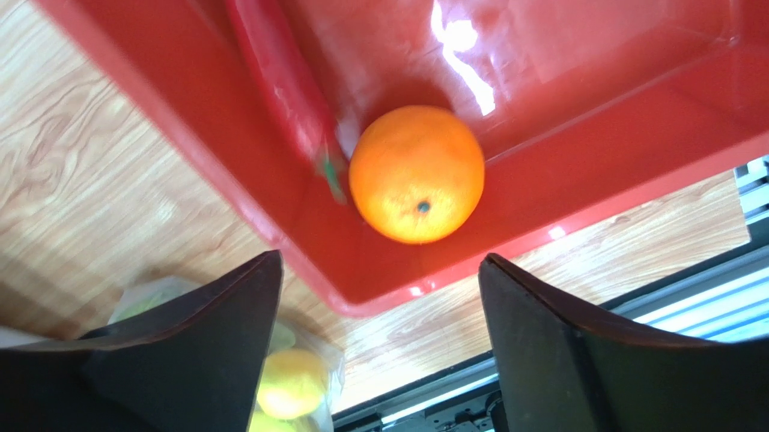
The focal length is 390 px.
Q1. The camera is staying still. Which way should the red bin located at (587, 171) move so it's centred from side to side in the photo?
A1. left

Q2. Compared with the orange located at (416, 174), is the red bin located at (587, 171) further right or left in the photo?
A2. right

